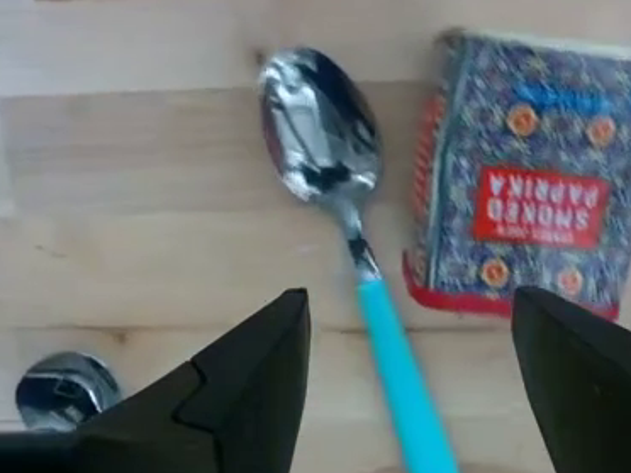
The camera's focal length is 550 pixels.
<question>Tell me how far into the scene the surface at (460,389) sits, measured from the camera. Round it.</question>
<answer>9 in</answer>
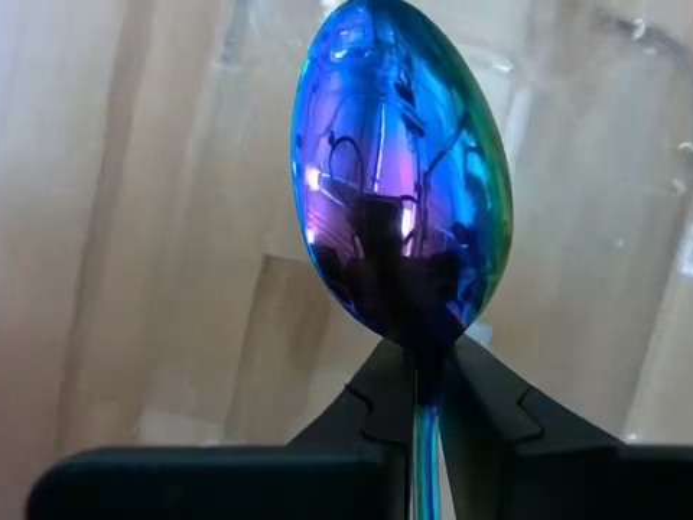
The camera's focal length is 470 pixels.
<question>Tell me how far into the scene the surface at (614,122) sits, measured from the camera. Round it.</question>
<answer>5 in</answer>
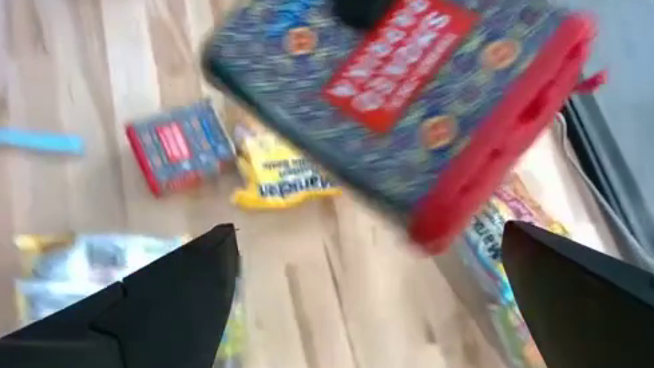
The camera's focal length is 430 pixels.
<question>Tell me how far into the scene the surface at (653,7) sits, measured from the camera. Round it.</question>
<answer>86 in</answer>
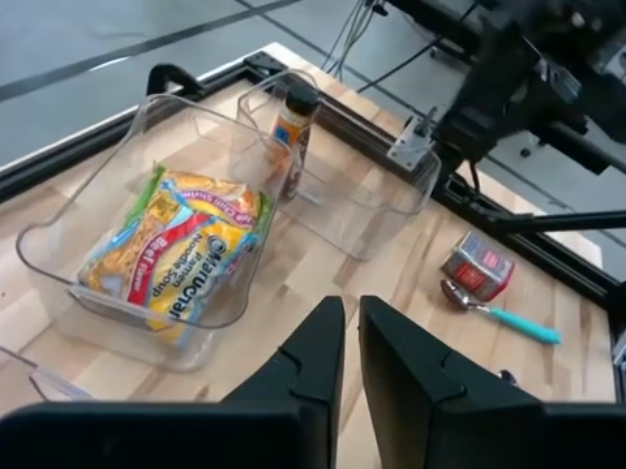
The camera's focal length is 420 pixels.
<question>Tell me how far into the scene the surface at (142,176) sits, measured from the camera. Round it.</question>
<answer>20 in</answer>
